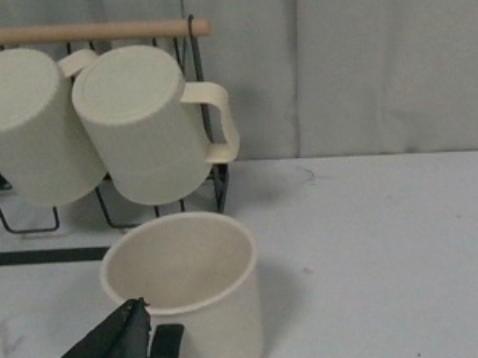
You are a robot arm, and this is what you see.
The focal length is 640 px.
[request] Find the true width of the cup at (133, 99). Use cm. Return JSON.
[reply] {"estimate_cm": 9.4}
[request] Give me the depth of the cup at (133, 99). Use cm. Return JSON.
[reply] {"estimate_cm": 42.6}
